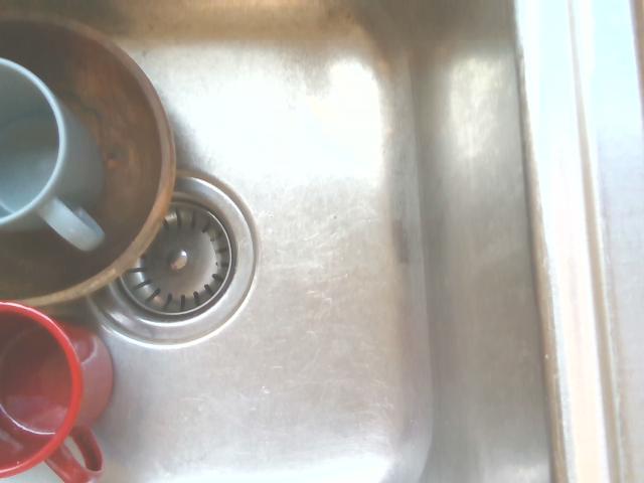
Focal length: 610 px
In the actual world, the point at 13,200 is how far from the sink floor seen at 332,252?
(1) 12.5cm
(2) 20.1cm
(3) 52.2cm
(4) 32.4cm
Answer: (2)
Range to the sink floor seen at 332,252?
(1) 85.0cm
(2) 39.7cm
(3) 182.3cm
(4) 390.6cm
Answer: (2)
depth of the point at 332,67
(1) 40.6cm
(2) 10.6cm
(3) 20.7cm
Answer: (1)
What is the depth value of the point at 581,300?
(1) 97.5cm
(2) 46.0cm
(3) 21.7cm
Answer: (3)
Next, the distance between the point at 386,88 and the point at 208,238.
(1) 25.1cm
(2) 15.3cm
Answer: (2)
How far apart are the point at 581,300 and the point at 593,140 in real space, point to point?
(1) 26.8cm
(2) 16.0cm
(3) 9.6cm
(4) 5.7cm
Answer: (4)
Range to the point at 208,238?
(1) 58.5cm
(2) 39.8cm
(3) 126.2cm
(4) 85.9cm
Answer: (2)
